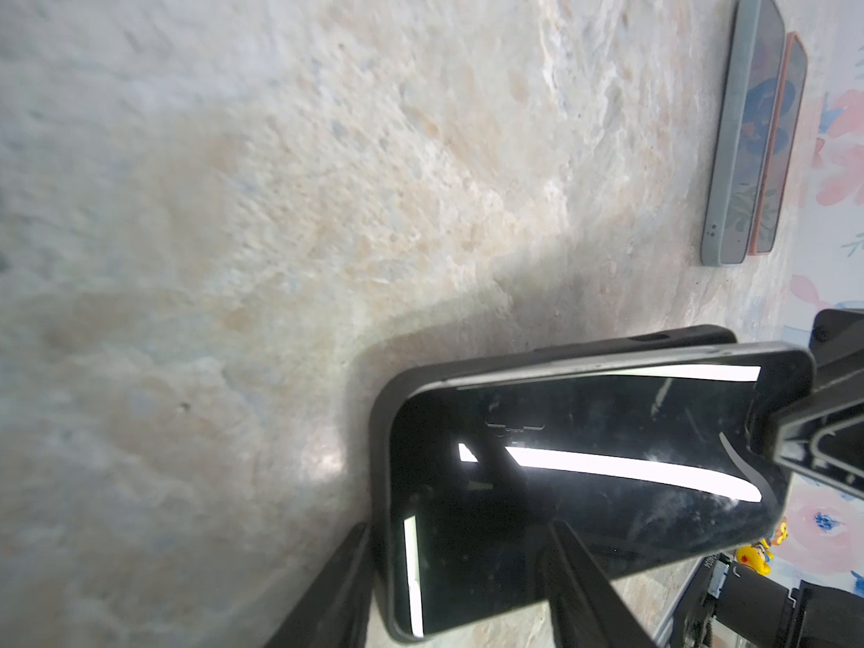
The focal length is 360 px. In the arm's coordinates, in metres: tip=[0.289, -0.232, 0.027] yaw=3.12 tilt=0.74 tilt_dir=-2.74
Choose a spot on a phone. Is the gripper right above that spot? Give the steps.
Phone: pixel (795, 59)
Where the gripper would land: (457, 541)
Gap right in the image ~ 0.336 m
Gap up in the image ~ 0.205 m
Image right, in the arm's axes = (cos(yaw), sin(yaw)) = (cos(3.12), sin(3.12)) = (-1.000, 0.022)
Image up, in the arm's axes = (-sin(yaw), cos(yaw)) = (-0.022, -1.000)
Move = gap right * image right + gap up * image up = 0.336 * (-1.000, 0.022) + 0.205 * (-0.022, -1.000) = (-0.341, -0.198) m
Goal = tip + move = (0.289, -0.232) + (-0.341, -0.198) = (-0.052, -0.430) m
Length of the move = sqrt((-0.341)**2 + (-0.198)**2) = 0.394 m
Lined up (within 0.02 m)? 0.394 >= 0.02, so no
